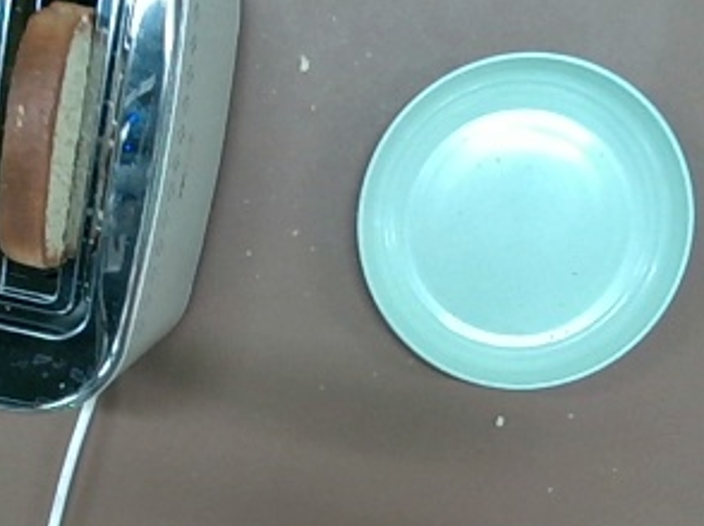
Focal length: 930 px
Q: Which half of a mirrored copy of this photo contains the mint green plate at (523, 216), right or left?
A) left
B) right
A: A) left
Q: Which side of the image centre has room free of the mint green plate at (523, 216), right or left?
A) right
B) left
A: B) left
